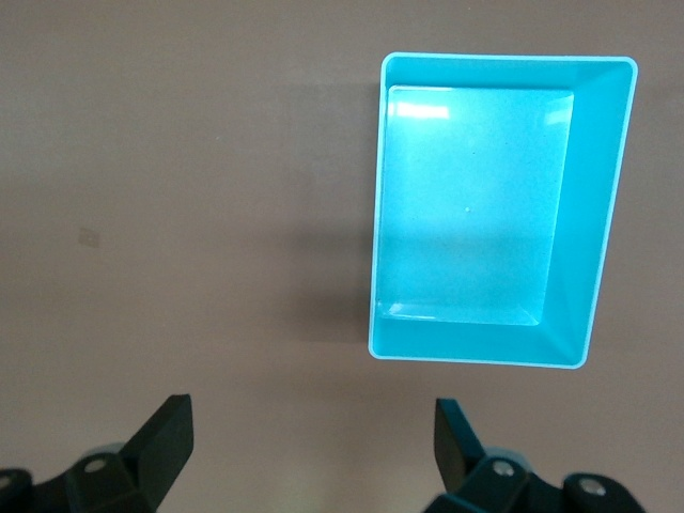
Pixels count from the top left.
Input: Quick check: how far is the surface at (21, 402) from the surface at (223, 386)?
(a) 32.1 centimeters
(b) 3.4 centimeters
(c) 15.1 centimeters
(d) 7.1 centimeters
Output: a
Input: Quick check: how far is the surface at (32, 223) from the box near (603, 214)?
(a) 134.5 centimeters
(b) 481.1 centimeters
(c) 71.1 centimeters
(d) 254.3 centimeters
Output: c
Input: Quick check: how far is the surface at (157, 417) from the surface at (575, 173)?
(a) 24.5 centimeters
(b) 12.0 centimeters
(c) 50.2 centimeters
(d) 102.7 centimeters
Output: c
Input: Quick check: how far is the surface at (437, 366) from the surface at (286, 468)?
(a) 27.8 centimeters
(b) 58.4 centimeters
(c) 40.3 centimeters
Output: a
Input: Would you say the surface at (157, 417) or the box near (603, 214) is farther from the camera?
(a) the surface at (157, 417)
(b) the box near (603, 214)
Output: b
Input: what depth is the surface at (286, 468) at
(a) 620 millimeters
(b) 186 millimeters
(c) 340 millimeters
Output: a
